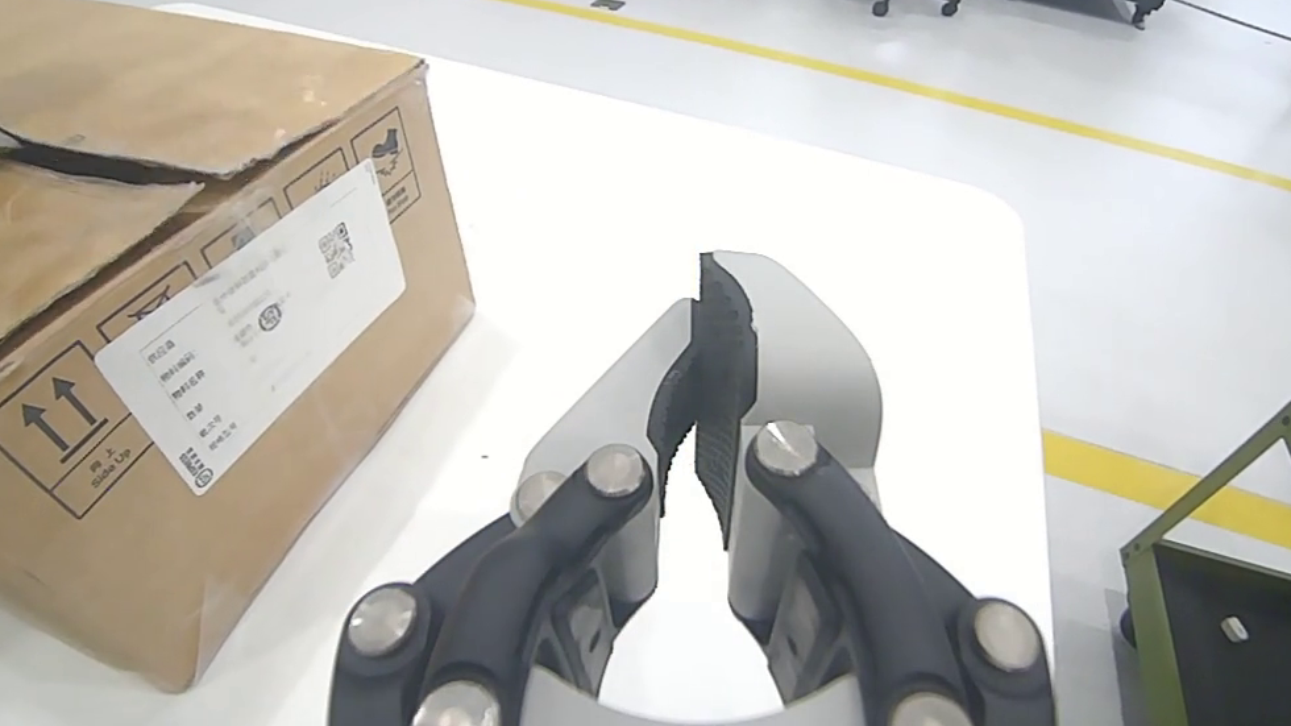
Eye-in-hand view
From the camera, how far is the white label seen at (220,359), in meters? Looks like 0.229 m.
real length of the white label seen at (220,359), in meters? around 0.125 m
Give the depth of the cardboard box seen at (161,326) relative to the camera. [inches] Its depth is about 8.0 in.
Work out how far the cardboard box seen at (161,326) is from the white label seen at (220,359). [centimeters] 2.8 cm or so.
